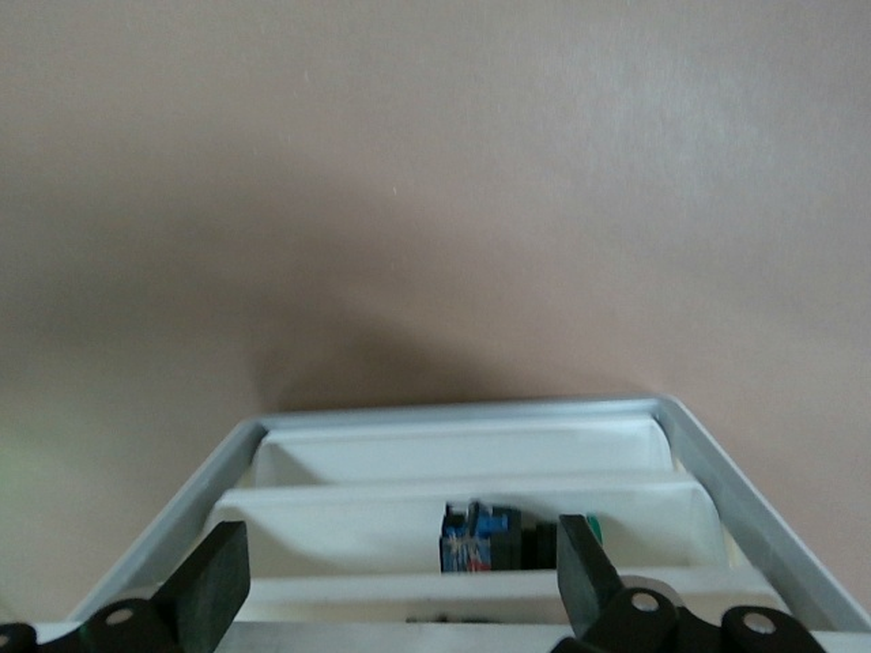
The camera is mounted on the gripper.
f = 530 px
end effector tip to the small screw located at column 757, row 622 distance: 0.10 metres
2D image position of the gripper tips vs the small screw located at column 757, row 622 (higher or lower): higher
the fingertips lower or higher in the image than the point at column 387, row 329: lower
